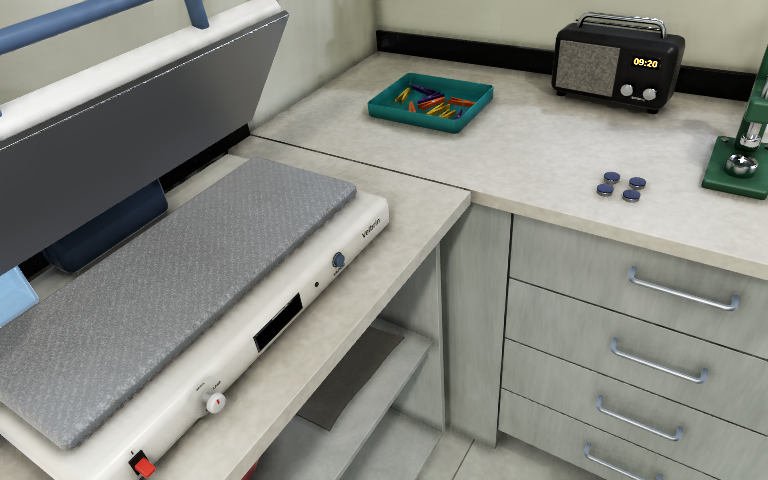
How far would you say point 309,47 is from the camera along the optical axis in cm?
141.3

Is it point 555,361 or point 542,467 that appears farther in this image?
point 542,467

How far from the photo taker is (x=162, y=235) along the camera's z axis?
866mm

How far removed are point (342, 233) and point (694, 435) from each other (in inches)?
33.58

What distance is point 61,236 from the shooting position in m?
0.750

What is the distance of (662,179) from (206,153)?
91.8 cm

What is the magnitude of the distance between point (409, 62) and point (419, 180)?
625 millimetres

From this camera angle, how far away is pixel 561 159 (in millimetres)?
1099

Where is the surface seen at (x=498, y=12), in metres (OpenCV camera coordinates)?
(0.293, -0.583, 1.419)

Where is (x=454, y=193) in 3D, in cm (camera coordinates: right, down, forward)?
(13.2, -8.7, 103.8)

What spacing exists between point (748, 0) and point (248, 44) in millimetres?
1018

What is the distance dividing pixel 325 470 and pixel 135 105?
2.416ft

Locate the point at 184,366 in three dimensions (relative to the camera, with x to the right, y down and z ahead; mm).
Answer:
(-247, 157, 686)

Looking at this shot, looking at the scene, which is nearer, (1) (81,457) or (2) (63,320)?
(1) (81,457)

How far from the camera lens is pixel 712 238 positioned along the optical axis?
0.877m

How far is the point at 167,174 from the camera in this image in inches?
44.53

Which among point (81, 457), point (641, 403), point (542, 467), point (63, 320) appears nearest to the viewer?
point (81, 457)

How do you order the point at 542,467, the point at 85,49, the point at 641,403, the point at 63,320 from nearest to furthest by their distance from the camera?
the point at 63,320
the point at 85,49
the point at 641,403
the point at 542,467

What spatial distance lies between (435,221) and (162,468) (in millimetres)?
565

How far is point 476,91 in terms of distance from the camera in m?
1.349

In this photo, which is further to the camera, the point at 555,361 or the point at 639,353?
the point at 555,361

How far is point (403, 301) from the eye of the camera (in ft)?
4.134

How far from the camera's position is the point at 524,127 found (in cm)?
121.5
